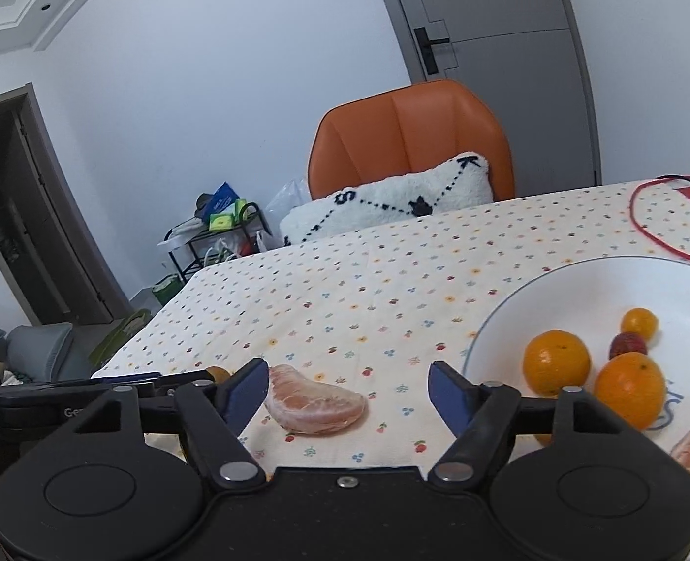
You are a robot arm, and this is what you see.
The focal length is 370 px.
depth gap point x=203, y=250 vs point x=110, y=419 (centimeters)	207.6
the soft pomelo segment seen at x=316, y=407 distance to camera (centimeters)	22.0
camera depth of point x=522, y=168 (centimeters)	164.0
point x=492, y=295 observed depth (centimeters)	28.8
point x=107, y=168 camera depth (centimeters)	214.4
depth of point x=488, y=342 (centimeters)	19.7
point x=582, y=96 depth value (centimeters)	134.9
